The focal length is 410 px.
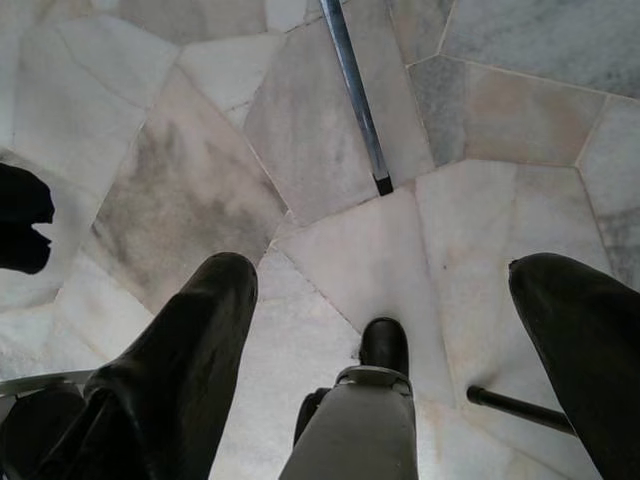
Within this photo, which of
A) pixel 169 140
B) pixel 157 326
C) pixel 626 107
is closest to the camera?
pixel 157 326

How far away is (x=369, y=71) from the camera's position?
2.090ft

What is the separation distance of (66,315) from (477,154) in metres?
0.749

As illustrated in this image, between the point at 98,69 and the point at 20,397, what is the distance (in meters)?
0.599

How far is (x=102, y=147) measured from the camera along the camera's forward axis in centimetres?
72.1

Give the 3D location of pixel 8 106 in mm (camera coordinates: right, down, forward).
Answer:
(-604, -250, 771)

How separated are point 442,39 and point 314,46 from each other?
201mm

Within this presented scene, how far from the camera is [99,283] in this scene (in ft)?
2.323

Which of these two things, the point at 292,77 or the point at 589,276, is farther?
the point at 292,77

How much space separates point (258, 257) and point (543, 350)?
0.590 m

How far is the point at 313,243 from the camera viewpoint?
64.4 centimetres

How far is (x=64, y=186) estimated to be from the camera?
73.3 centimetres

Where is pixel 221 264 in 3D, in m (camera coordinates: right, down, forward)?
(-0.023, 0.006, 0.090)

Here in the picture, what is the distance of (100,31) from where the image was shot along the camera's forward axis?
2.413 feet

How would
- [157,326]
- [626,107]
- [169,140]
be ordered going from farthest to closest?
1. [169,140]
2. [626,107]
3. [157,326]

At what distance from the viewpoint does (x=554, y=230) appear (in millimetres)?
589

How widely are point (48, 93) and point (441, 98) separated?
0.714 m

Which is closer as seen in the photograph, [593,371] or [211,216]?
[593,371]

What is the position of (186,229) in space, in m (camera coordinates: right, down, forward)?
(-0.230, -0.012, 0.683)

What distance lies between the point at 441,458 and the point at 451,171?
431mm

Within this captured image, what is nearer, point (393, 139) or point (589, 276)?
point (589, 276)

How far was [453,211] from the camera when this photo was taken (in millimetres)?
612

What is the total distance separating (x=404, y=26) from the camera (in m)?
0.631
